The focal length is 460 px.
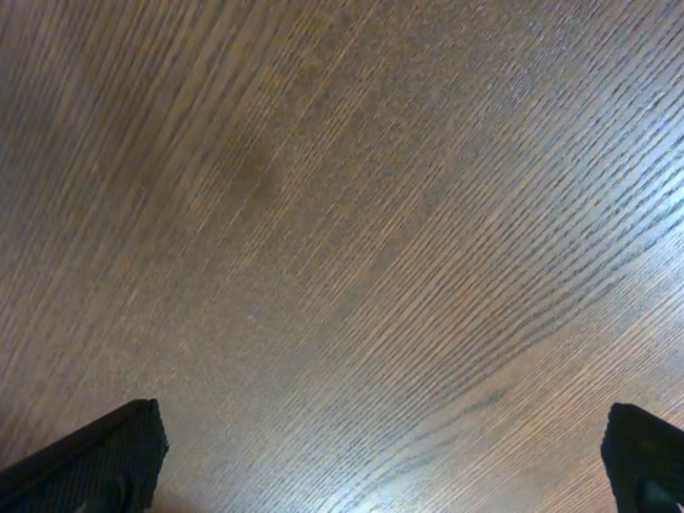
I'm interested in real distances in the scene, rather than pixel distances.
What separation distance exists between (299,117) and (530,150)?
0.089 m

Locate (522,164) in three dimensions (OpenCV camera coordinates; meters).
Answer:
(0.070, -0.036, 0.174)

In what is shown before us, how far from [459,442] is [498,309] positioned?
0.078m

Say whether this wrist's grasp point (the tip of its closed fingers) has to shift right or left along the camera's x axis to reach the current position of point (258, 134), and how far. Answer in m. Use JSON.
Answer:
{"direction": "left", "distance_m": 0.039}

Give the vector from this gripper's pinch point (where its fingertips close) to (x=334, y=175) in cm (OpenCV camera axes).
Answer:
(-1.0, -6.6, 8.9)

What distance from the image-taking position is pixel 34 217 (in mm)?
204

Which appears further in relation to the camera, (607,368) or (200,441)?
(200,441)

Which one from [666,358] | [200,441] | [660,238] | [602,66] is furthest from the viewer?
[200,441]

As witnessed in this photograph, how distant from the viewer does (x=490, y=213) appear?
0.182m

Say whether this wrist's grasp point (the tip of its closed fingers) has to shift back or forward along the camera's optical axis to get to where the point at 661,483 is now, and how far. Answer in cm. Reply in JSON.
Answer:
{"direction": "back", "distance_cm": 2.3}

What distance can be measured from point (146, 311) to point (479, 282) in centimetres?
15.0

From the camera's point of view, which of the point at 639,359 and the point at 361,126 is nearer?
the point at 361,126

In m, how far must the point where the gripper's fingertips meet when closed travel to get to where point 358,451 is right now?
0.159

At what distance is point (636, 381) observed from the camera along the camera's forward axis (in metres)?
0.207

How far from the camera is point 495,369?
0.211 m

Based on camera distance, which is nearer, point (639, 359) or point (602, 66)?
point (602, 66)

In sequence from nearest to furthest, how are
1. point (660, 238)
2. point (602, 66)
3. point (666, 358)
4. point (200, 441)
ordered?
point (602, 66)
point (660, 238)
point (666, 358)
point (200, 441)

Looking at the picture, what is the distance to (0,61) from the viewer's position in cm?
18.0

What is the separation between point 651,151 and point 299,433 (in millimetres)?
204

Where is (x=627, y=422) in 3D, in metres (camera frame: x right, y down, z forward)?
(0.054, 0.031, 0.082)

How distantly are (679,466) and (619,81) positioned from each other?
141 millimetres

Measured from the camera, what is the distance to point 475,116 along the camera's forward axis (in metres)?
0.169

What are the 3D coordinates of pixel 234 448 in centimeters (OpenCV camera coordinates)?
(-5.5, 10.0, 24.6)

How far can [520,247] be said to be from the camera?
0.613ft

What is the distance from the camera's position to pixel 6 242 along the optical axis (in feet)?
0.690

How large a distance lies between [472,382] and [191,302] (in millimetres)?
135

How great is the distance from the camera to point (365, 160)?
0.180 metres
